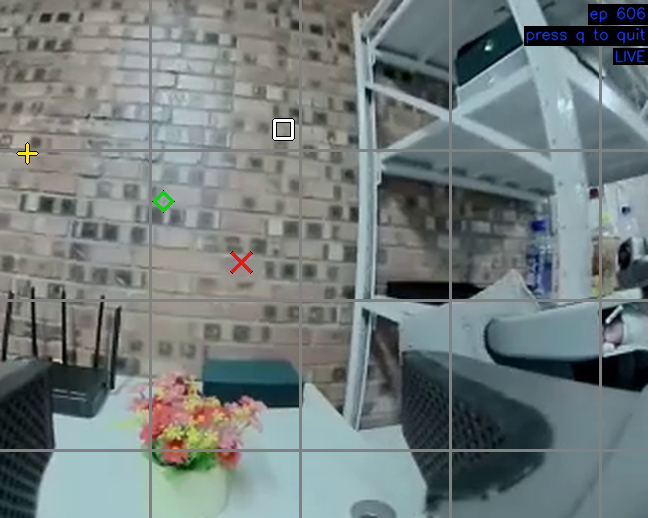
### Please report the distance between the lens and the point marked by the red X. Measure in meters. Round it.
0.80 m

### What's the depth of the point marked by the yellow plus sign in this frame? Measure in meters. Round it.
0.55 m

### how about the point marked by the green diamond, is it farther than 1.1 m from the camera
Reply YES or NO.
NO

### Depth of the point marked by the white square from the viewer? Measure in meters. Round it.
0.85 m

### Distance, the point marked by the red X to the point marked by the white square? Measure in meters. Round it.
0.42 m

